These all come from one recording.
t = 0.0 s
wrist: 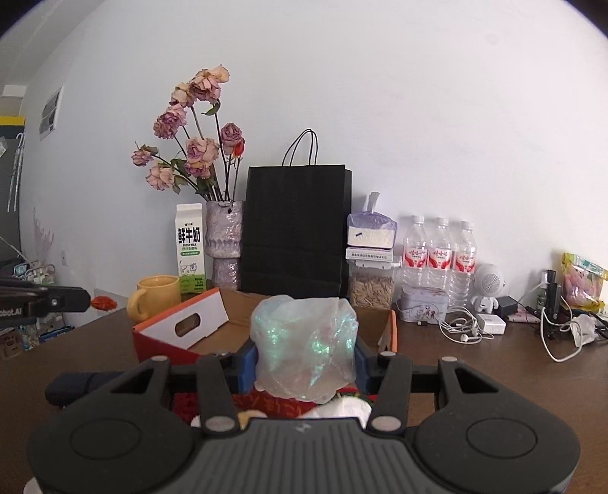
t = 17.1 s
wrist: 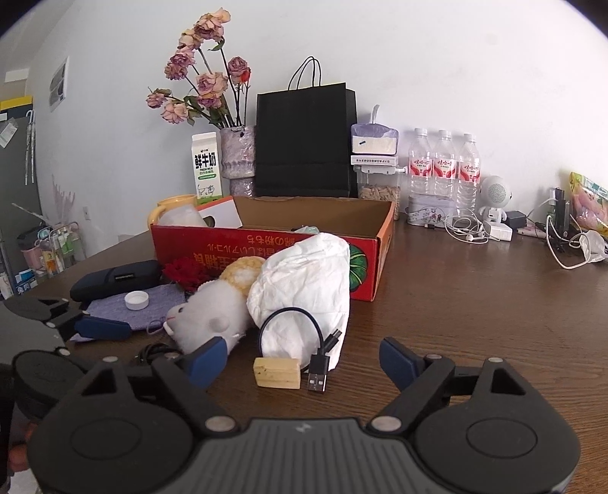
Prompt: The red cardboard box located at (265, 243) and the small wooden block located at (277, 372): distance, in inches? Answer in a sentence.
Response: The direct distance between the red cardboard box located at (265, 243) and the small wooden block located at (277, 372) works out to 6.4 inches.

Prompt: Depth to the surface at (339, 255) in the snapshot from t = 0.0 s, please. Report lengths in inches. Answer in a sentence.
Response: Seen from the camera, the surface at (339, 255) in the snapshot from t = 0.0 s lies at a depth of 24.1 inches.

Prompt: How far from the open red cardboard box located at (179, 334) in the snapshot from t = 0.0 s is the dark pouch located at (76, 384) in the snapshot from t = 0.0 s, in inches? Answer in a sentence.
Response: As the crow flies, the dark pouch located at (76, 384) in the snapshot from t = 0.0 s to the open red cardboard box located at (179, 334) in the snapshot from t = 0.0 s is 7.7 inches.

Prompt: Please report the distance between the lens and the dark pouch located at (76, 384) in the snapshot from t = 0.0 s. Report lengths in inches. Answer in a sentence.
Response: The z-distance from the camera to the dark pouch located at (76, 384) in the snapshot from t = 0.0 s is 9.4 inches.

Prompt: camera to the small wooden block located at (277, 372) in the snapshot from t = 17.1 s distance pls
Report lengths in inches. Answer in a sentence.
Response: The camera sees the small wooden block located at (277, 372) in the snapshot from t = 17.1 s at a depth of 7.3 inches.

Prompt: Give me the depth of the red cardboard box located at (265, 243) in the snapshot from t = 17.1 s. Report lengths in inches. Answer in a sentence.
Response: In camera coordinates, the red cardboard box located at (265, 243) in the snapshot from t = 17.1 s has a depth of 12.2 inches.

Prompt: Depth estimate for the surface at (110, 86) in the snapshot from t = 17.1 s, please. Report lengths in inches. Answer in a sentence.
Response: The distance between the lens and the surface at (110, 86) in the snapshot from t = 17.1 s is 35.6 inches.

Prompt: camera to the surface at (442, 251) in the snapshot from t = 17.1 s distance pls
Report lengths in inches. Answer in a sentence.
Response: The z-distance from the camera to the surface at (442, 251) in the snapshot from t = 17.1 s is 17.1 inches.

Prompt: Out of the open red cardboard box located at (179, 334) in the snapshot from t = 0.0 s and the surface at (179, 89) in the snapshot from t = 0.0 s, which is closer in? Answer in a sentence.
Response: Of the open red cardboard box located at (179, 334) in the snapshot from t = 0.0 s and the surface at (179, 89) in the snapshot from t = 0.0 s, nearest the camera position is the open red cardboard box located at (179, 334) in the snapshot from t = 0.0 s.

